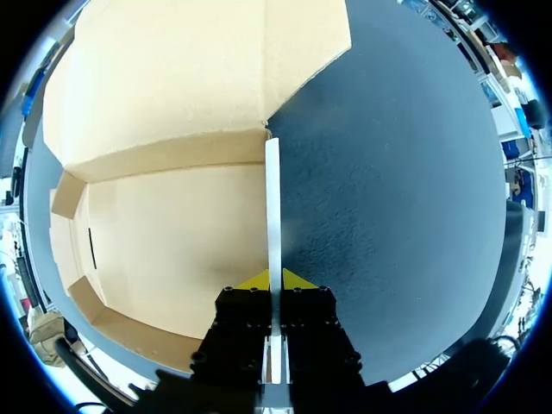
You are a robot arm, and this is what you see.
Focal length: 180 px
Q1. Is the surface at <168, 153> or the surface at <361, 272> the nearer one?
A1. The surface at <168, 153>.

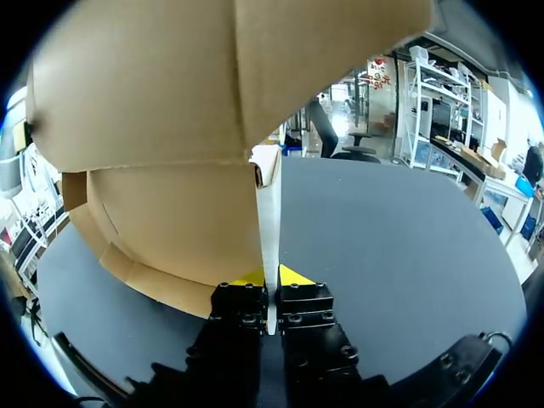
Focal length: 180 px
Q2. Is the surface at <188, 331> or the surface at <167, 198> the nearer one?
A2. The surface at <167, 198>.

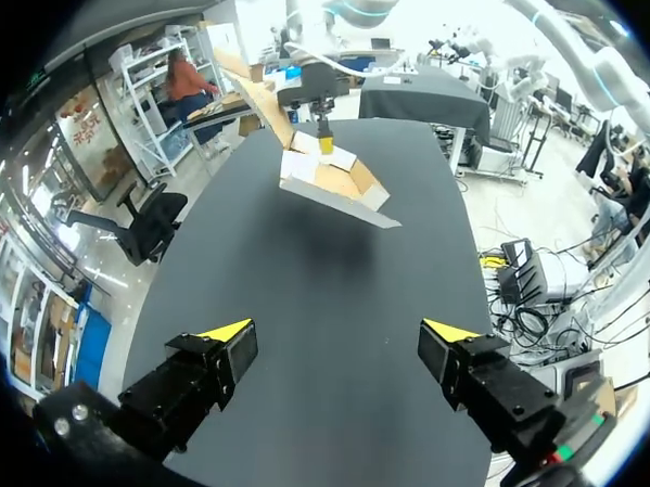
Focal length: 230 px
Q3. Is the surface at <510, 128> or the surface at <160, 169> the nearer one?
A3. The surface at <510, 128>.

